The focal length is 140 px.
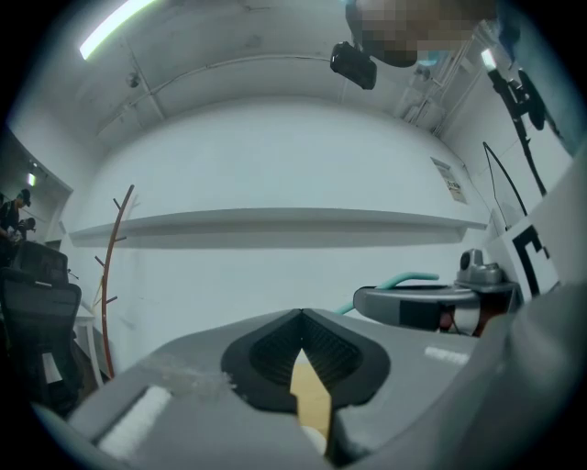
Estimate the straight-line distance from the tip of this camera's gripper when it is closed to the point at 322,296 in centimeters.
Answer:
59.7

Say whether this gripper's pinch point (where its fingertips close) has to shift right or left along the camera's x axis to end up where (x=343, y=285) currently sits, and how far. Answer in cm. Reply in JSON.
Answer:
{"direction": "right", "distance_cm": 23.6}

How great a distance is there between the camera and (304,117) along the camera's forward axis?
3.097ft

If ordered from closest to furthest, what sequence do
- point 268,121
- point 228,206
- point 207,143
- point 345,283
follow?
point 228,206 → point 345,283 → point 207,143 → point 268,121

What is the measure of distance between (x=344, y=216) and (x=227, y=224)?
65.0cm

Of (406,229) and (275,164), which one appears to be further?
(406,229)

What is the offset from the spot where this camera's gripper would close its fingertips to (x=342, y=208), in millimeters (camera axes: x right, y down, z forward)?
(216, -189, 525)

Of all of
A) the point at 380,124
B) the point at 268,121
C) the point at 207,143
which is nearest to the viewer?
the point at 207,143

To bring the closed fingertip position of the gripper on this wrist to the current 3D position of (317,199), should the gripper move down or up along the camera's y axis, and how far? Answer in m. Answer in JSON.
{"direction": "up", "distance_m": 0.234}

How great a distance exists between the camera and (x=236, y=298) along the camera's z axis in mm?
614

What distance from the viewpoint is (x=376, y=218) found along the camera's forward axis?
29.20 inches

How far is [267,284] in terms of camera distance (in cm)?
64.9

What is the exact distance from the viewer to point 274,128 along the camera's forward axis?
2.833ft

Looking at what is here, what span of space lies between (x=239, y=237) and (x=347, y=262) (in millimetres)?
594

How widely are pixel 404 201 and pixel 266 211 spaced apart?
2.601 feet

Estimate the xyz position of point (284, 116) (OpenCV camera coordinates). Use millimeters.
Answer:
(-91, -1018, 943)

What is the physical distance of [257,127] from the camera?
0.866 meters

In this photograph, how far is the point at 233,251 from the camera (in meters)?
0.692

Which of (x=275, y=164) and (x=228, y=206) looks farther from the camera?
(x=275, y=164)

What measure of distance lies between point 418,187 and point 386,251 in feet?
1.768

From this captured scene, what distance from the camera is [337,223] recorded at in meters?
0.775

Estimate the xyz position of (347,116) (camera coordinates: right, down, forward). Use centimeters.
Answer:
(49.0, -115.5, 102.5)

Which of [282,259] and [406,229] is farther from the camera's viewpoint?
[406,229]

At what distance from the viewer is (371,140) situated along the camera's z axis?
89.4 cm

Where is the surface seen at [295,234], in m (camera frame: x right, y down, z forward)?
(0.001, -0.014, 0.744)

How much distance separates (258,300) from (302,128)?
1.176 meters

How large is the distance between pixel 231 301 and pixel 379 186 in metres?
1.014
